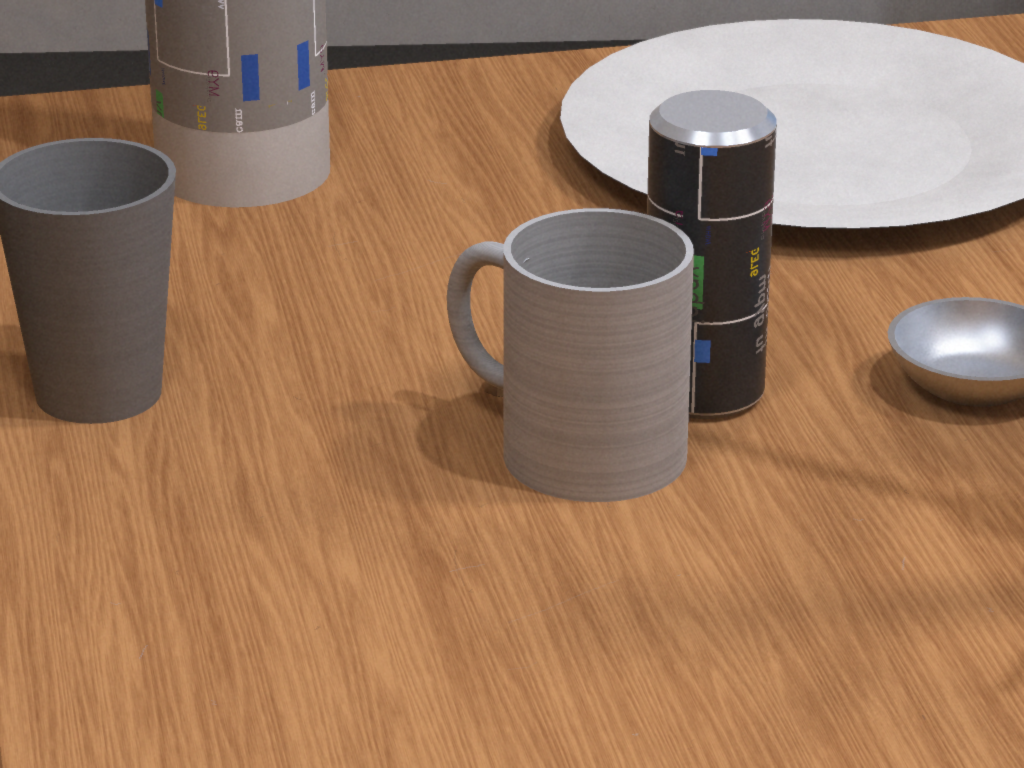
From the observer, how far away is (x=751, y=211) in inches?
49.32

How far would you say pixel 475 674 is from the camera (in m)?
1.13

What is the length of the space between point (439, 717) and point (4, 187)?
0.33m

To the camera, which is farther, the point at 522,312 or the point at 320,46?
the point at 320,46

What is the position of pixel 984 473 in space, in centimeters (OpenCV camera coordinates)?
(19.7, 3.7, 125.7)

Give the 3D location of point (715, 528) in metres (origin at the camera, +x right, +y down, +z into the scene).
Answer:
(0.082, 0.058, 1.218)

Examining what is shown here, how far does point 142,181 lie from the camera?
1.30 metres

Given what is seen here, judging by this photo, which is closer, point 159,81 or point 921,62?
point 159,81

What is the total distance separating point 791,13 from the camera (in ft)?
12.72

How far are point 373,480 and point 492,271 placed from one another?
0.20m

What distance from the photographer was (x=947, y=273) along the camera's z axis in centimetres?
142.3

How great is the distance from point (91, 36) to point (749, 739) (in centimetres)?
287.6

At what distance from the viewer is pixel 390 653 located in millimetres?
1138

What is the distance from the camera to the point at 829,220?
1437 millimetres

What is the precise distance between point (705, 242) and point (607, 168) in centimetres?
23.7

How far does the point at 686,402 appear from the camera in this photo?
1246 mm

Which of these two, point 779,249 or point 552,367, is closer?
point 552,367
